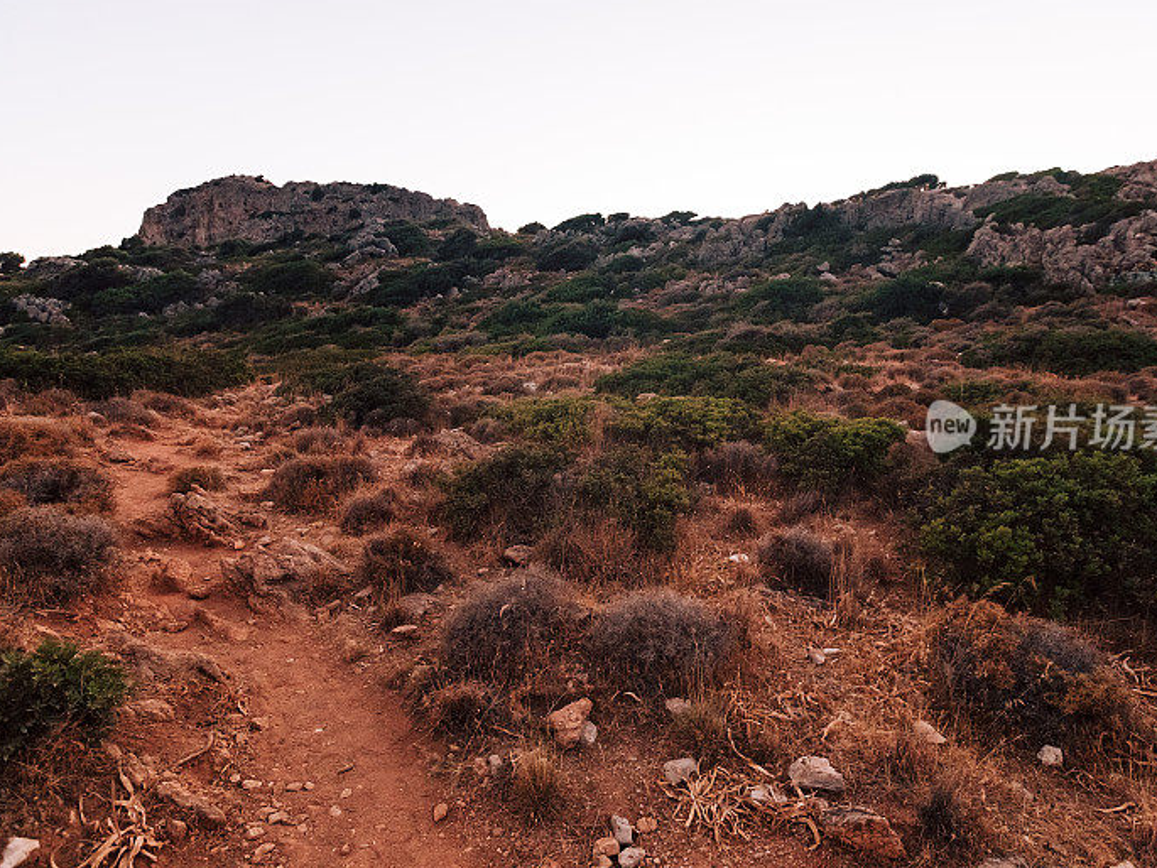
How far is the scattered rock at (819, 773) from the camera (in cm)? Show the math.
Opposite edges: (787, 772), (842, 776)
True size ≈ 31.4 cm
Size in the image = sqrt((842 - 787)^2 + (776 - 772)^2) = 55 px
Focal length ≈ 590 px
Depth = focal length * true size / size in the image = 590 * 31.4 / 55 = 336.8 cm
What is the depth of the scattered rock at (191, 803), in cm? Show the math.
Opposite edges: (157, 782), (224, 823)
True size ≈ 40.8 cm
Size in the image = sqrt((224 - 157)^2 + (823 - 782)^2) = 79 px
Depth = focal length * true size / size in the image = 590 * 40.8 / 79 = 304.7 cm
